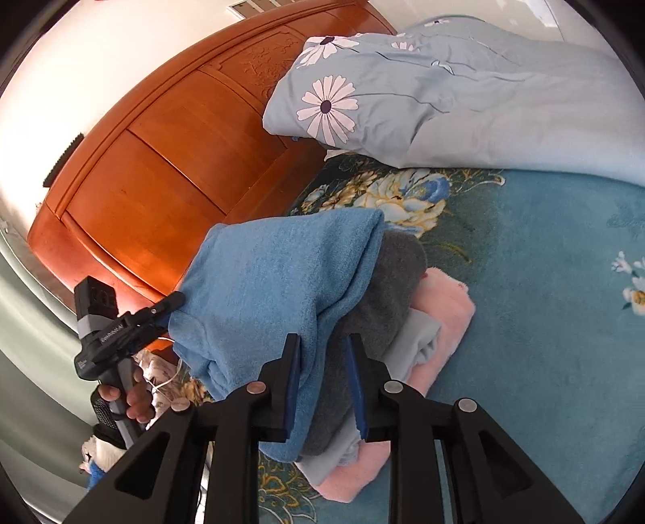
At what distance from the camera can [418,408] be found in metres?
0.07

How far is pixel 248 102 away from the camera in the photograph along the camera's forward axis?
20.84 inches

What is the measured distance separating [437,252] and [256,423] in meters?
0.30

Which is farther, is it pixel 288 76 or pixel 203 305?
pixel 288 76

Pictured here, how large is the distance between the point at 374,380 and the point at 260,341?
0.09 m

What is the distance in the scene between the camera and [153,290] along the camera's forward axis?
51.4 centimetres

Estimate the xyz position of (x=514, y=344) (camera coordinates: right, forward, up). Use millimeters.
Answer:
(187, 178, -65)

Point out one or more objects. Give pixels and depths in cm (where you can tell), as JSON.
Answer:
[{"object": "grey daisy-print quilt", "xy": [444, 92], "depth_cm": 36.9}, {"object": "grey garment", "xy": [387, 282], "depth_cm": 16.4}, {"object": "teal flowered bedspread", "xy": [544, 282]}, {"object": "wooden headboard", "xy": [169, 161], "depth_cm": 46.7}]

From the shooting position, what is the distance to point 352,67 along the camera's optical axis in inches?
15.64

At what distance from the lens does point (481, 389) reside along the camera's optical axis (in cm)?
17.7

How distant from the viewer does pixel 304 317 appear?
5.09 inches

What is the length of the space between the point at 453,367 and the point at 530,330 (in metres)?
0.09

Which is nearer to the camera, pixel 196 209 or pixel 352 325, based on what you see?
pixel 352 325

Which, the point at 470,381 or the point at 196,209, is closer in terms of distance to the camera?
the point at 470,381

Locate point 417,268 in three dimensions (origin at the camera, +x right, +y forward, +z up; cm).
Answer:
(7.4, 18.1, 0.6)

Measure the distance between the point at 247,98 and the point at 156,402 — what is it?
0.76 m

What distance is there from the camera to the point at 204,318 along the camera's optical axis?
8.13 inches

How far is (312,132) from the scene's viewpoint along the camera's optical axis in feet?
1.50
